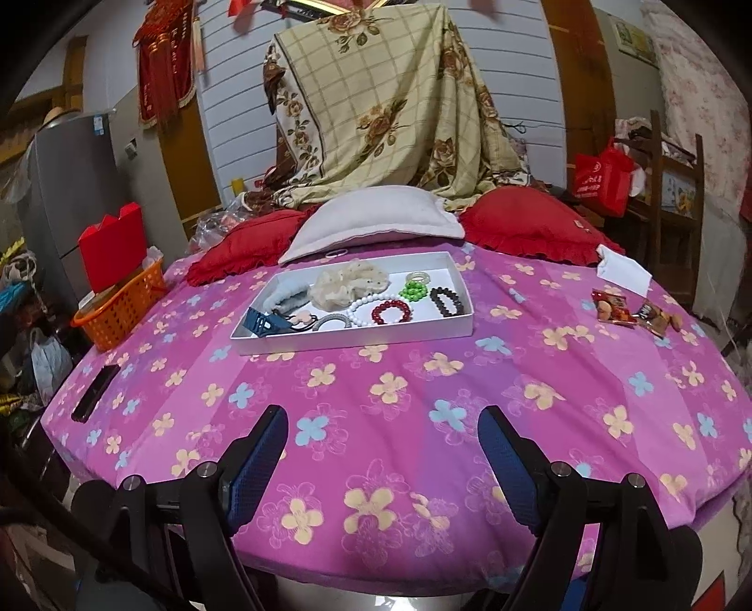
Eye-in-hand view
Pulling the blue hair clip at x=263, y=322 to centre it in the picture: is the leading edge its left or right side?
right
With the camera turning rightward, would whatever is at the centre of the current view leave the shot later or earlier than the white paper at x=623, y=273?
earlier
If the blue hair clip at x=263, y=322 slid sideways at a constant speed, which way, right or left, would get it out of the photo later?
right
